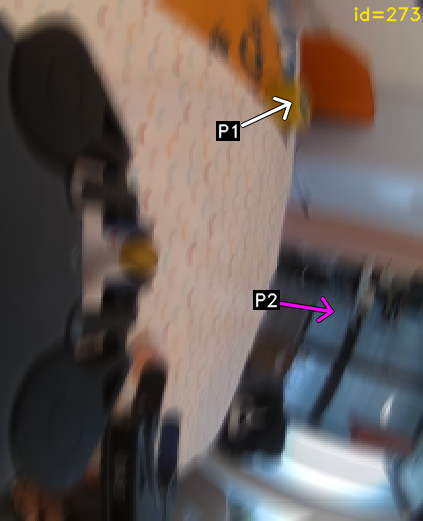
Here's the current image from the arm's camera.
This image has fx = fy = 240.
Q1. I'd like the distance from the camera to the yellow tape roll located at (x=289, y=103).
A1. Maybe 0.282 m.

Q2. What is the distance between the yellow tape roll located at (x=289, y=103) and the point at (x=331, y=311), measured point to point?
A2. About 2.460 m, straight-line.

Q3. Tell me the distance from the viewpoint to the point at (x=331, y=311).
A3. Depth: 2.274 m.

